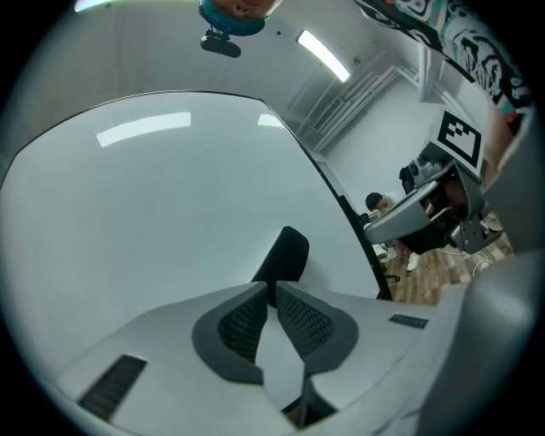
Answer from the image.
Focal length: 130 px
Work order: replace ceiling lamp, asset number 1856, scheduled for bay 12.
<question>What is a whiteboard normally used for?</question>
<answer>It is used for writing or drawing with erasable markers.</answer>
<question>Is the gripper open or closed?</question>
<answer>The gripper is nearly closed, with its fingertips close together.</answer>
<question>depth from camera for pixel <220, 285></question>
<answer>About 14.2 cm.</answer>
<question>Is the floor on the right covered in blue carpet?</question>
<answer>No, it looks like brown wood.</answer>
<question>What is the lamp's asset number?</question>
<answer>The lamp's asset number is 1856.</answer>
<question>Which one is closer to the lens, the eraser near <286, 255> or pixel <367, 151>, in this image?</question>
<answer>The eraser near <286, 255>.</answer>
